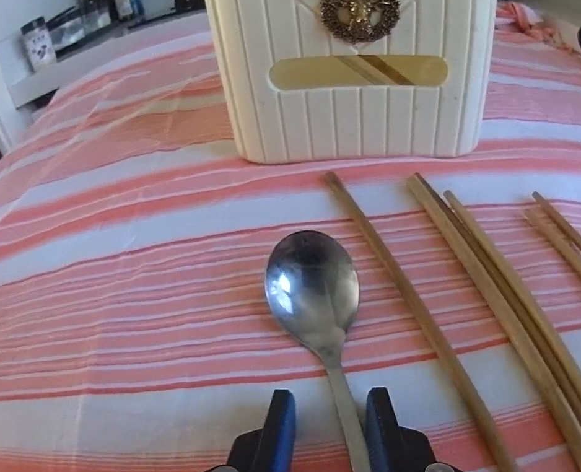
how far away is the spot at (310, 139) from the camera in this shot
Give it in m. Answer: About 0.223 m from the camera.
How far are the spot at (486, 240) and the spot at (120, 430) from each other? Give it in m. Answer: approx 0.172 m
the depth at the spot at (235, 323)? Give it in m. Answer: Estimated at 0.150 m.
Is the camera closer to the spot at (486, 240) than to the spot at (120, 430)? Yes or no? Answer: No
